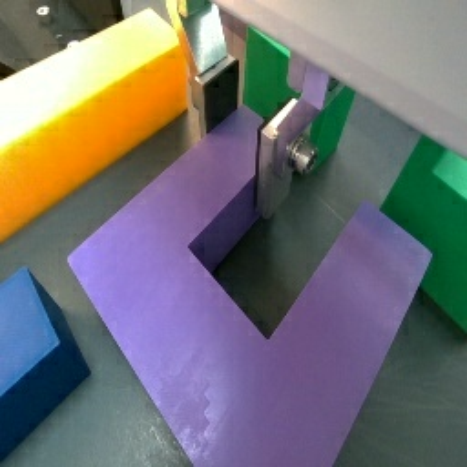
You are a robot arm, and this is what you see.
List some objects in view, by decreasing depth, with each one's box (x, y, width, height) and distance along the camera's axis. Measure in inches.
1. green block: [243, 27, 111, 137], 6.7 in
2. yellow block: [0, 9, 186, 232], 5.5 in
3. green block: [381, 137, 86, 195], 4.8 in
4. blue block: [0, 268, 89, 194], 3.7 in

